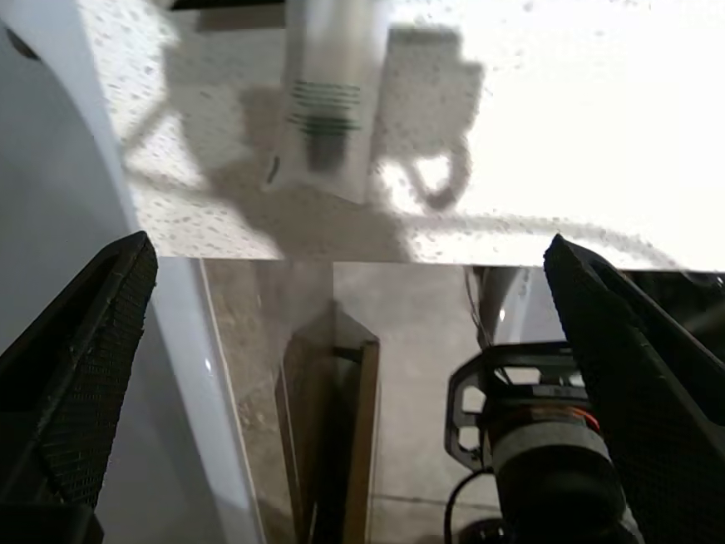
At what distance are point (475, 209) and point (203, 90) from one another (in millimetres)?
146

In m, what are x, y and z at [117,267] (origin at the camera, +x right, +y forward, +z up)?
(-0.050, 0.105, 0.001)

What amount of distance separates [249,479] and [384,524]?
0.942m

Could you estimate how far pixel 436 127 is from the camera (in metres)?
0.259

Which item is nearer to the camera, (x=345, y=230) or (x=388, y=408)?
(x=345, y=230)

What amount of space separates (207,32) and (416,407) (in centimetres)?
122.7

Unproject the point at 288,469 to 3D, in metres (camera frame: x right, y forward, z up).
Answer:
(-0.118, 0.834, -0.309)

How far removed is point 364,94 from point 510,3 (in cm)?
7.9

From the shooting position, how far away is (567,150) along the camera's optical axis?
26.1 centimetres

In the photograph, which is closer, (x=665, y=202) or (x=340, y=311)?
(x=665, y=202)

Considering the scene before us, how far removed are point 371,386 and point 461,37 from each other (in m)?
0.978

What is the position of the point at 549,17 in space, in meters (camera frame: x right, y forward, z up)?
(0.075, 0.230, 0.104)

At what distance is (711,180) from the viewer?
0.862 ft

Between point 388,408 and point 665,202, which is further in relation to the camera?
point 388,408

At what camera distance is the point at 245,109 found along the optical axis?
0.848ft

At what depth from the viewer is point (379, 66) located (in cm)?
19.7

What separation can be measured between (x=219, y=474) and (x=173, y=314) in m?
0.336

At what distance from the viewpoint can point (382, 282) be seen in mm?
1176

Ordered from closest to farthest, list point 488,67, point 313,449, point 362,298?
point 488,67 < point 313,449 < point 362,298

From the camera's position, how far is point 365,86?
7.76 inches

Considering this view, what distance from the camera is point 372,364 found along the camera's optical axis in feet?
3.929

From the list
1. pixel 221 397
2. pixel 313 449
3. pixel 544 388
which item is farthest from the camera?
pixel 313 449

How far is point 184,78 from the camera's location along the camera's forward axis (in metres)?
0.252
